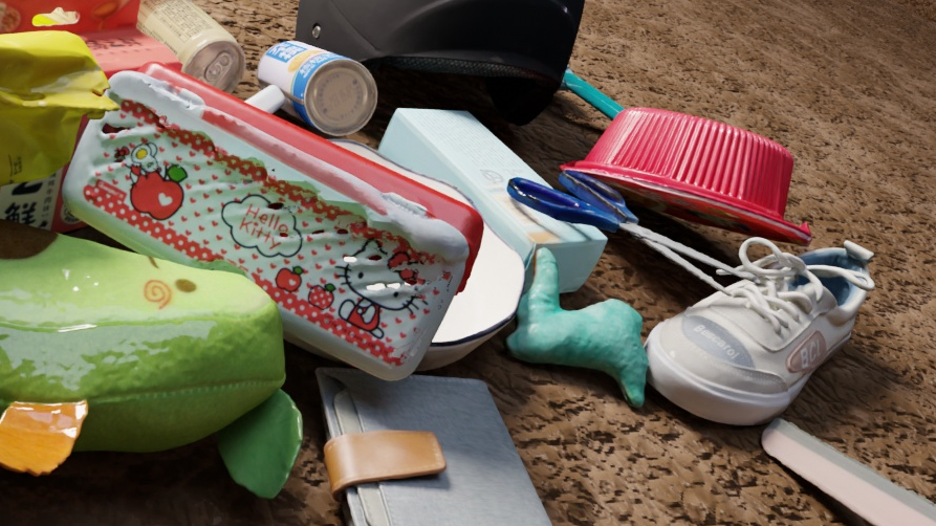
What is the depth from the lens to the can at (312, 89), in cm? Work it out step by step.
Edges: (258, 64), (374, 111)
True size across the line of sight ≈ 9.2 cm
Size in the image = sqrt((374 - 258)^2 + (111 - 64)^2) = 125 px
Focal length ≈ 960 px
Distance = focal length * true size / size in the image = 960 * 9.2 / 125 = 70.7 cm
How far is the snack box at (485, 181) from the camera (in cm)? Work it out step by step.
Edges: (394, 112), (596, 265)
True size across the line of sight ≈ 18.3 cm
Size in the image = sqrt((596 - 394)^2 + (265 - 112)^2) = 253 px
Distance = focal length * true size / size in the image = 960 * 18.3 / 253 = 69.4 cm
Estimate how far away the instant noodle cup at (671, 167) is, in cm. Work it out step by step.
Edges: (561, 168), (806, 224)
True size across the line of sight ≈ 19.4 cm
Size in the image = sqrt((806 - 561)^2 + (224 - 168)^2) = 251 px
Distance = focal length * true size / size in the image = 960 * 19.4 / 251 = 74.2 cm
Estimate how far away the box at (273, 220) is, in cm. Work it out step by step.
Edges: (81, 135), (449, 305)
True size across the line of sight ≈ 20.2 cm
Size in the image = sqrt((449 - 81)^2 + (305 - 135)^2) = 405 px
Distance = focal length * true size / size in the image = 960 * 20.2 / 405 = 47.9 cm
